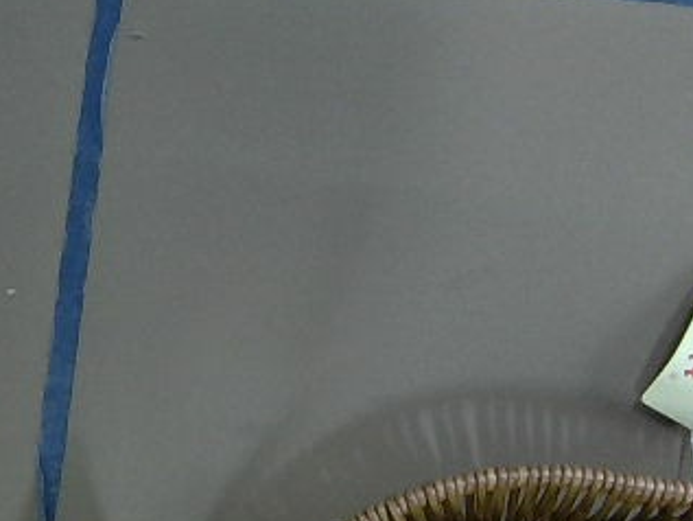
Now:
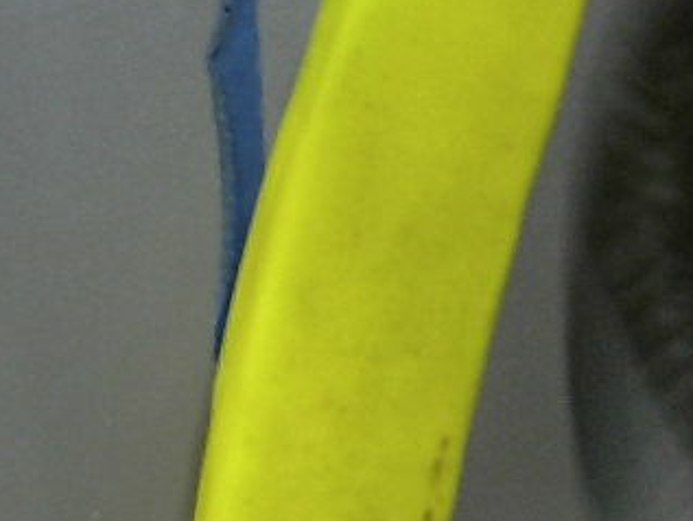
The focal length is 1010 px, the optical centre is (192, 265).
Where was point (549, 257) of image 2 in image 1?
out of view
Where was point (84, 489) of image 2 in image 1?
out of view
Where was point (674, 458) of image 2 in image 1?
out of view
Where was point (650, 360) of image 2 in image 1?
out of view
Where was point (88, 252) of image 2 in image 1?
out of view
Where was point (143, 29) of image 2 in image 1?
out of view
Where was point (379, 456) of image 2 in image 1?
out of view
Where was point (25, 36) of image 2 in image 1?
out of view
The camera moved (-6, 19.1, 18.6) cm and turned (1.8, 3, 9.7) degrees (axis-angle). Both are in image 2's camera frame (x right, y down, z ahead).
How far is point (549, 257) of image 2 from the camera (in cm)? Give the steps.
In image 1: out of view, so can't triangulate
Depth by eye ≈ 17.4 cm
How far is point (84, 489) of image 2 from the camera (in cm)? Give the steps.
In image 1: out of view, so can't triangulate
Depth by eye ≈ 17.2 cm
